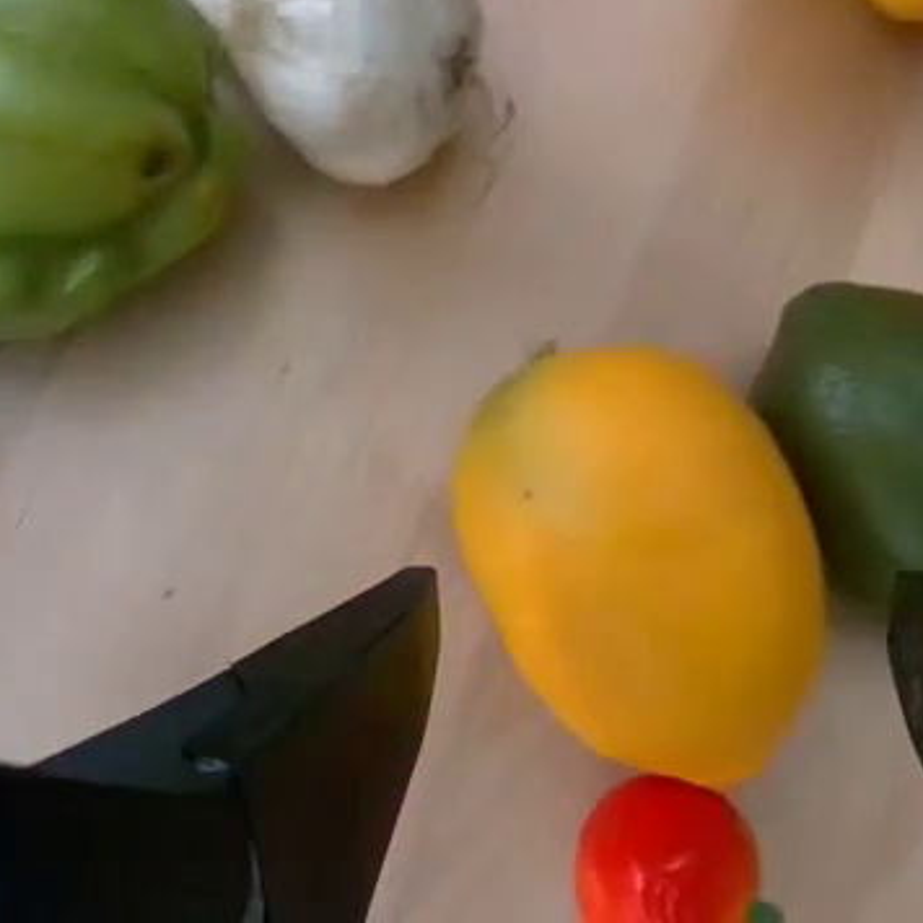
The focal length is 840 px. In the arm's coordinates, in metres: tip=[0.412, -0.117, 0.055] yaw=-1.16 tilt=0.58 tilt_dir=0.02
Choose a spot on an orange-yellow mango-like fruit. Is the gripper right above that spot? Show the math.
Orange-yellow mango-like fruit: at (639, 561)
Where the gripper would land: (617, 611)
Gap right in the image: about 0.002 m
Gap up in the image: about 0.007 m
Image right, in the arm's axes = (cos(yaw), sin(yaw)) = (cos(-1.16), sin(-1.16)) = (0.399, -0.917)
Image up, in the arm's axes = (-sin(yaw), cos(yaw)) = (0.917, 0.399)
Move = gap right * image right + gap up * image up = 0.002 * (0.399, -0.917) + 0.007 * (0.917, 0.399) = (0.007, 0.001) m
New position = tip + move = (0.412, -0.117) + (0.007, 0.001) = (0.419, -0.116) m
Length of the move = sqrt(0.007^2 + 0.001^2) = 0.007 m
Lined up (within 0.02 m)? 0.007 < 0.02, so yes
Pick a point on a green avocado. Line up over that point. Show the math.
Green avocado: at (919, 470)
Where the gripper would land: (617, 611)
Gap right in the image: about 0.053 m
Gap up in the image: about 0.023 m
Image right, in the arm's axes = (cos(yaw), sin(yaw)) = (cos(-1.16), sin(-1.16)) = (0.399, -0.917)
Image up, in the arm's axes = (-sin(yaw), cos(yaw)) = (0.917, 0.399)
Move = gap right * image right + gap up * image up = 0.053 * (0.399, -0.917) + 0.023 * (0.917, 0.399) = (0.042, -0.039) m
New position = tip + move = (0.412, -0.117) + (0.042, -0.039) = (0.454, -0.156) m
Length of the move = sqrt(0.042^2 + (-0.039)^2) = 0.057 m
Lined up already (within 0.02 m)? 0.057 >= 0.02, so no
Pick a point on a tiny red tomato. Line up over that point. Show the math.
Tiny red tomato: at (665, 851)
Where the gripper would land: (617, 611)
Gap right in the image: about 0.016 m
Gap up in the image: about -0.039 m
Image right, in the arm's axes = (cos(yaw), sin(yaw)) = (cos(-1.16), sin(-1.16)) = (0.399, -0.917)
Image up, in the arm's axes = (-sin(yaw), cos(yaw)) = (0.917, 0.399)
Move = gap right * image right + gap up * image up = 0.016 * (0.399, -0.917) + (-0.039) * (0.917, 0.399) = (-0.029, -0.030) m
New position = tip + move = (0.412, -0.117) + (-0.029, -0.030) = (0.383, -0.147) m
Length of the move = sqrt((-0.029)^2 + (-0.030)^2) = 0.042 m
Lined up already (within 0.02 m)? 0.042 >= 0.02, so no
